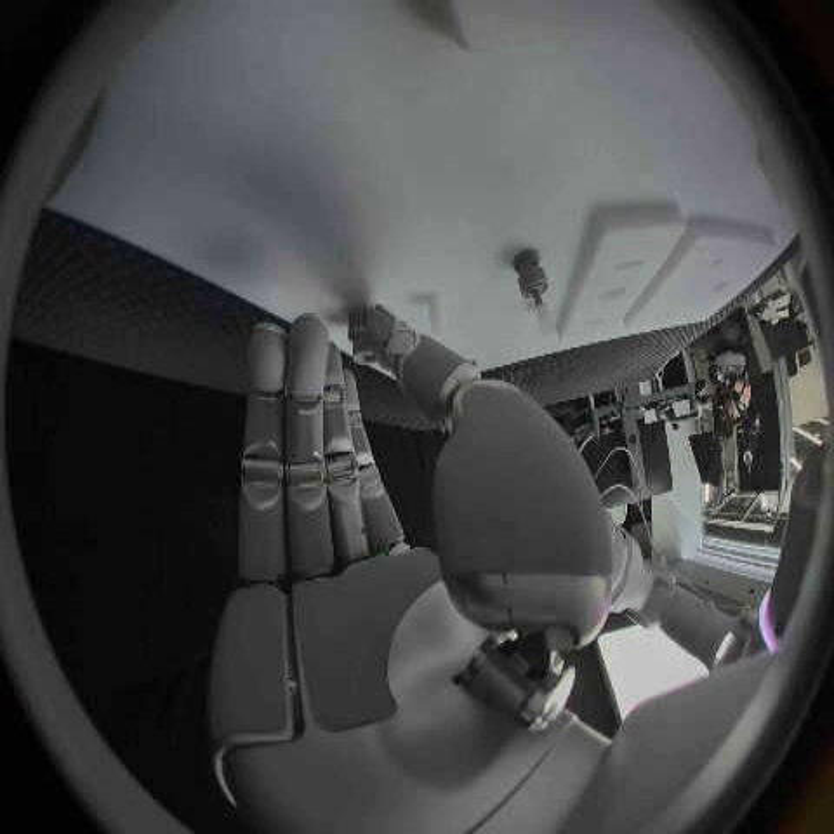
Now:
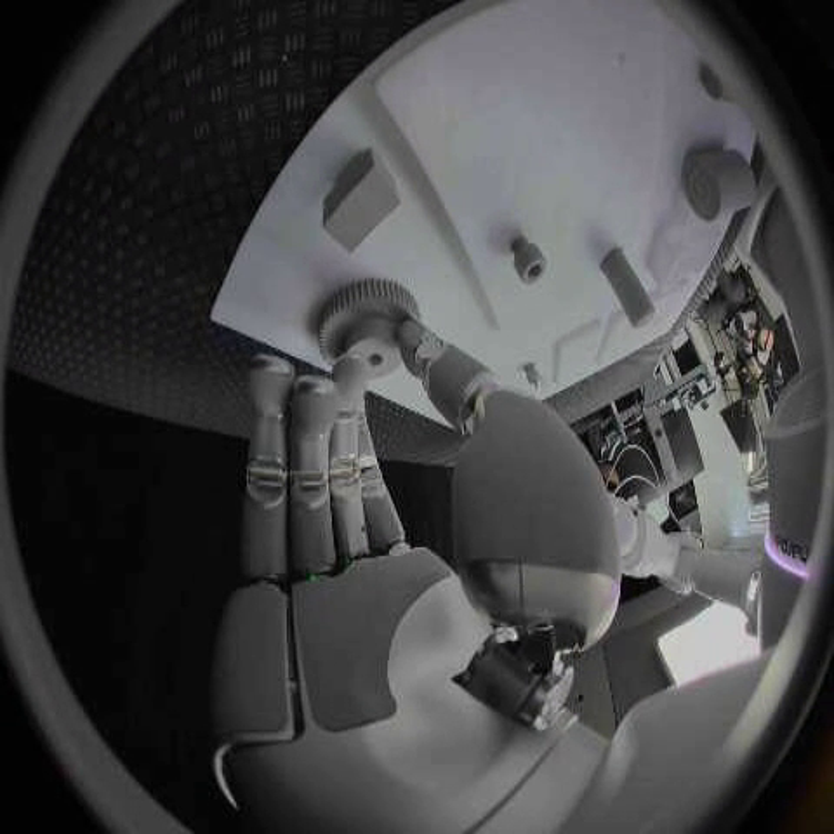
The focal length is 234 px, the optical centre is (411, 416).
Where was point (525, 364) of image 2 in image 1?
[519, 249]
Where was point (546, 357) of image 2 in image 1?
[563, 252]
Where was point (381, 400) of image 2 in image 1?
[207, 285]
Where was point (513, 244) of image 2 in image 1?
moved
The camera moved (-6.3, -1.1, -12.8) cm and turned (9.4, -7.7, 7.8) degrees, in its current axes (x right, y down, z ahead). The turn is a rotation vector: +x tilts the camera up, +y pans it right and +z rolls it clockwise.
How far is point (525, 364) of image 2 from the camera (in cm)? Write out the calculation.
In image 1: (519, 249)
Lens distortion: too large to triangulate
Estimated depth: about 22.2 cm
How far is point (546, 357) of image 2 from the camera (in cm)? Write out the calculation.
In image 1: (563, 252)
Lens distortion: too large to triangulate
Estimated depth: about 21.9 cm
